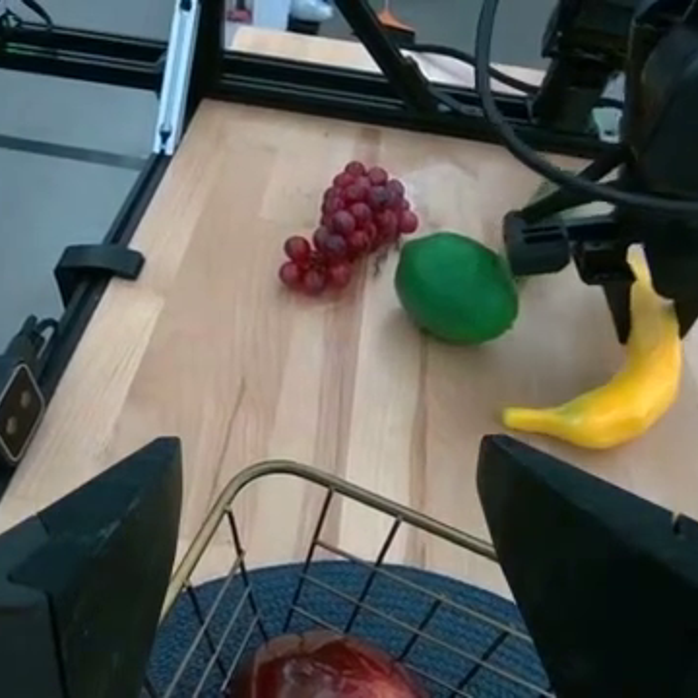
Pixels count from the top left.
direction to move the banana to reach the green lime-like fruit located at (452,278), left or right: left
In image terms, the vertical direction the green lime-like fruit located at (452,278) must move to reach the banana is down.
